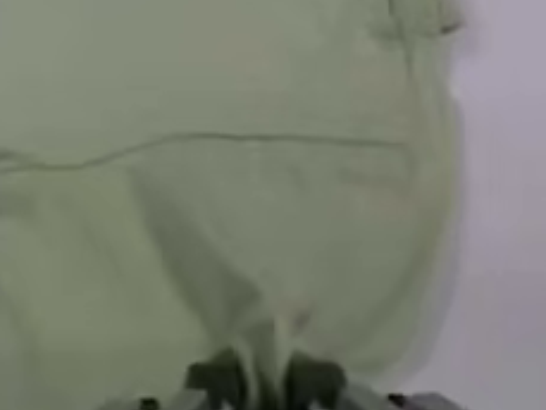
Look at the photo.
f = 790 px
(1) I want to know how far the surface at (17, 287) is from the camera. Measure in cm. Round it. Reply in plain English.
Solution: Depth: 25 centimetres.
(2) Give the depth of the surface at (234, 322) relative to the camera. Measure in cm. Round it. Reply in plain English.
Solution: Depth: 26 centimetres.
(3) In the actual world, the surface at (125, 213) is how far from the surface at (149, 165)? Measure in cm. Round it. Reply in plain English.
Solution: Close to 2 centimetres.
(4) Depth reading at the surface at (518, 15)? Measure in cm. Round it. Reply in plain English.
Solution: Depth: 40 centimetres.
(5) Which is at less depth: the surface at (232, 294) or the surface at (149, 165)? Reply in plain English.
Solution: The surface at (232, 294) is the nearer one.
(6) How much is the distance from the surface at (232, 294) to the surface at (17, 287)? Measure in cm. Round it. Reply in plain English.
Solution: Somewhere around 7 centimetres.
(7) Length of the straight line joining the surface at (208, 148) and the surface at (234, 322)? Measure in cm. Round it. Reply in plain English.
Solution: My estimate is 8 centimetres.
